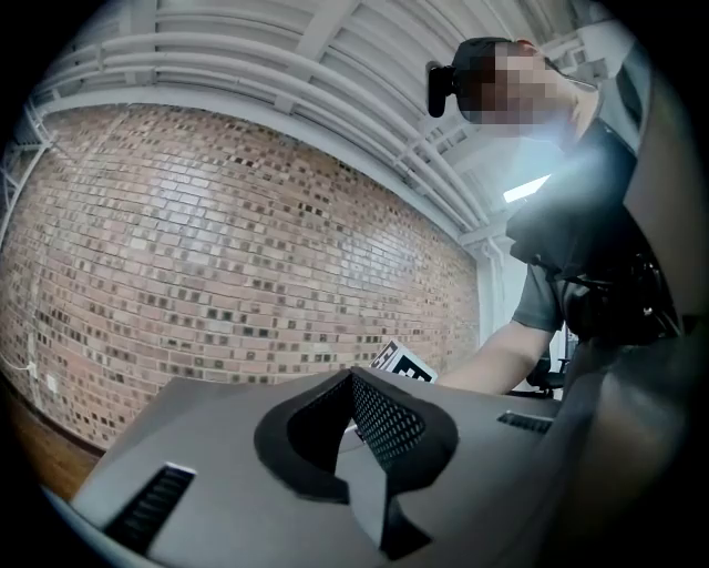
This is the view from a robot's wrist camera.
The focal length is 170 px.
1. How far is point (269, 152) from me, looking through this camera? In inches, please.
40 inches
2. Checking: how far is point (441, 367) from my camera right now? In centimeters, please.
158 centimeters
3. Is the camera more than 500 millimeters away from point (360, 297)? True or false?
true
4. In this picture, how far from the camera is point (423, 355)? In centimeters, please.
145 centimeters
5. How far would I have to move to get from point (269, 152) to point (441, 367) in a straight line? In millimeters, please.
2576 millimeters
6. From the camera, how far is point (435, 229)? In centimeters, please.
225 centimeters
